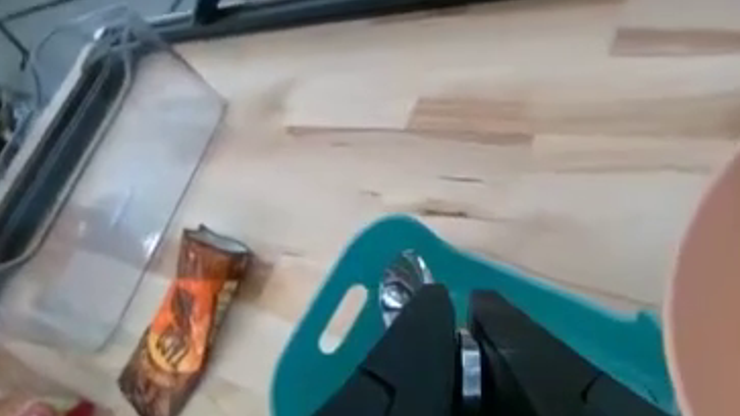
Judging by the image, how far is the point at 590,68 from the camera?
1.123ft

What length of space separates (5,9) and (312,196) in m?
5.644

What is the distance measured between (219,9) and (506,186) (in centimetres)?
40.1

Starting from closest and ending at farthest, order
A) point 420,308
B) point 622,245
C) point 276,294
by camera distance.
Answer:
point 420,308 → point 622,245 → point 276,294

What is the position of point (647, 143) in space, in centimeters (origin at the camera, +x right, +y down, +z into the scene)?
(12.8, -3.0, 30.0)

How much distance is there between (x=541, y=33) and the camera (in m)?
0.377

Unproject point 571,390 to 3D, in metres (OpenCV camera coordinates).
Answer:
(0.021, 0.019, 0.069)

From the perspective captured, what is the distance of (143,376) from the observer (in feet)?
1.451

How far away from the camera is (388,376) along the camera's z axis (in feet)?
0.240

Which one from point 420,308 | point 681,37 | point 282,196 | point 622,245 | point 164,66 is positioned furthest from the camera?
point 164,66

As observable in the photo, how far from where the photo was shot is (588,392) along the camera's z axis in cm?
6.8

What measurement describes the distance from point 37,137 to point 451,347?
76.0 centimetres

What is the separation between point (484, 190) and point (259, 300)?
0.158m

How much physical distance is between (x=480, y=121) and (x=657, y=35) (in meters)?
0.102

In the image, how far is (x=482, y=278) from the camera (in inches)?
11.15

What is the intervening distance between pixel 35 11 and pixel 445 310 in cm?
540.2

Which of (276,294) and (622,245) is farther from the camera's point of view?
(276,294)

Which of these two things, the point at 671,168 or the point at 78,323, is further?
the point at 78,323

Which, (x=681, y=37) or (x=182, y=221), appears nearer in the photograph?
(x=681, y=37)

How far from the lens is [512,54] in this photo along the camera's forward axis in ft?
1.257

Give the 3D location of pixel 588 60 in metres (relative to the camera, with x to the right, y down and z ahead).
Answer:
(0.116, -0.078, 0.346)

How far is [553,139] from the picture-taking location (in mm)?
335

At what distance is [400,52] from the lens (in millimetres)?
450
